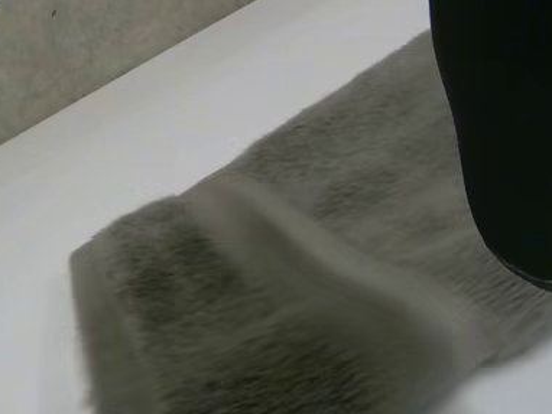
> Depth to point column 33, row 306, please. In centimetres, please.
34.3 centimetres.
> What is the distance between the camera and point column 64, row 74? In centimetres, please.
63.5 centimetres.
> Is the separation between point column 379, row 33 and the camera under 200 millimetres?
No.
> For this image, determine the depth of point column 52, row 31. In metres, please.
0.611 metres.
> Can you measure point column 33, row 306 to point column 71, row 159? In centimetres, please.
20.4 centimetres.
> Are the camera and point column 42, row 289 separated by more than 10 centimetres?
Yes.
